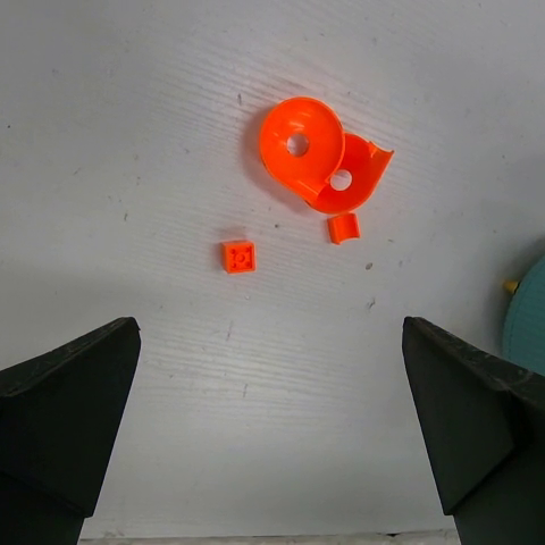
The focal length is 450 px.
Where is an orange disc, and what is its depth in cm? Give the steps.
Position in the image: (302, 135)
Edge pixels: (276, 178), (328, 107)
Size in pixels = sqrt((328 - 276)**2 + (178 - 107)**2) = 88 px
Physical size ~ 4.6 cm
Depth = focal length * physical size / size in pixels = 450 * 4.6 / 88 = 23.5 cm
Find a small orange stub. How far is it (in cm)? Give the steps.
Position in the image: (240, 256)
Edge pixels: (222, 258), (254, 255)
Size in pixels = sqrt((254 - 222)**2 + (258 - 255)**2) = 32 px
Physical size ~ 1.8 cm
Depth = focal length * physical size / size in pixels = 450 * 1.8 / 32 = 25.3 cm
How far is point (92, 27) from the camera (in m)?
0.21
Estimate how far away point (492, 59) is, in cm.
28.8
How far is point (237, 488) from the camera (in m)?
0.30
